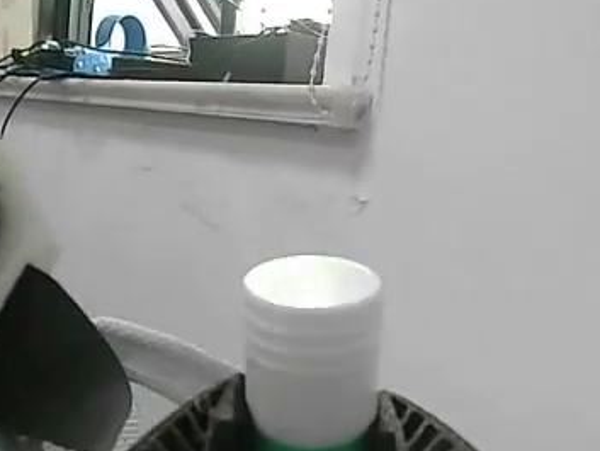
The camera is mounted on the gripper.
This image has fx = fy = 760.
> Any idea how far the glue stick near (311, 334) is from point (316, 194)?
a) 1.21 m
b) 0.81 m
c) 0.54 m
c)
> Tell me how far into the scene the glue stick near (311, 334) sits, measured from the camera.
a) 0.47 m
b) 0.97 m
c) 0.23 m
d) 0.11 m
d)
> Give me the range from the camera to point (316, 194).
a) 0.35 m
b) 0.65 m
b)
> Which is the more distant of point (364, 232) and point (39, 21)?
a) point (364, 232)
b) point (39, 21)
b)
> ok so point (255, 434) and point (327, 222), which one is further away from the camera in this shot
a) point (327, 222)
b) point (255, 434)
a)
